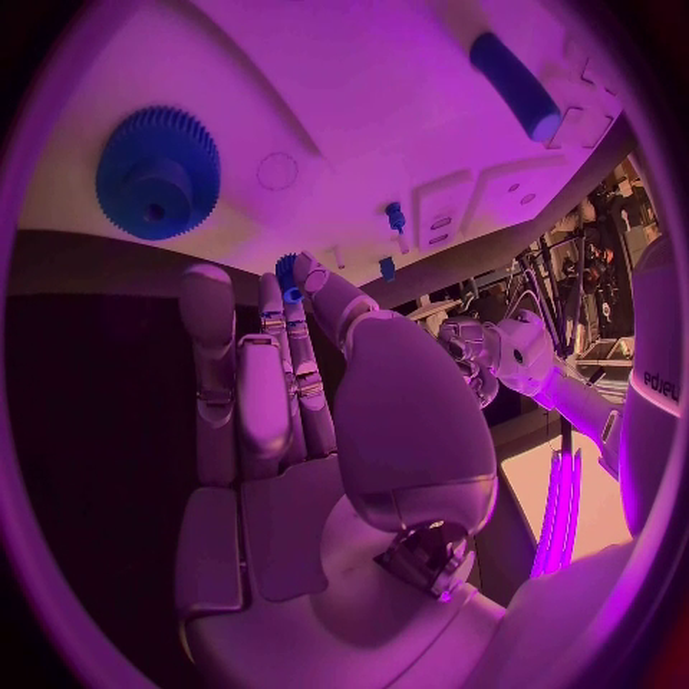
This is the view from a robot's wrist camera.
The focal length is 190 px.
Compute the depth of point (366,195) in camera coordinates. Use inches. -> Point (366,195) sits about 4.9 inches away.
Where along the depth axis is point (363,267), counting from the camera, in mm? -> Depth: 253 millimetres.
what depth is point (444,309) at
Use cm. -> Somewhere near 150.2 centimetres.
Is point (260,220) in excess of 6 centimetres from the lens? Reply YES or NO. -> YES
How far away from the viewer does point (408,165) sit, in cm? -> Somewhere near 10.3 centimetres.
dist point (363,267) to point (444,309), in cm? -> The distance is about 152.5 centimetres.
